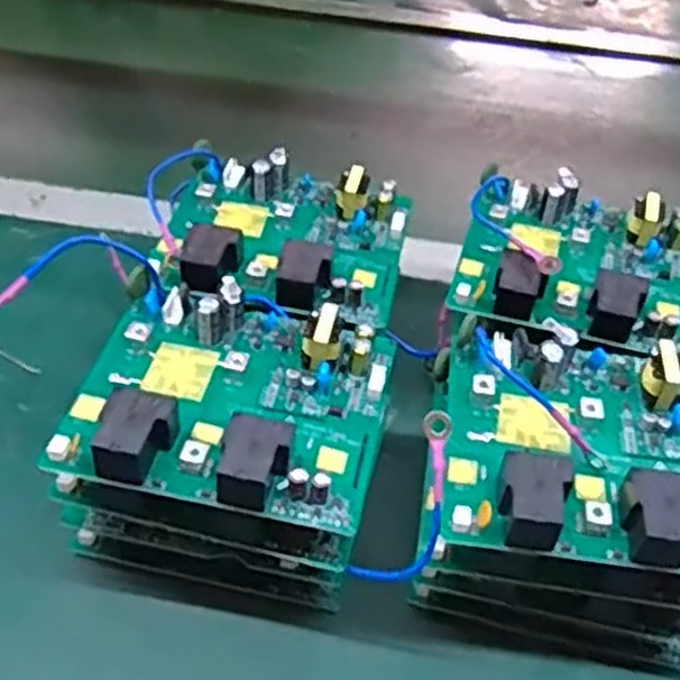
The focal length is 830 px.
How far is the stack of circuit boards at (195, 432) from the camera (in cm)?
39.1
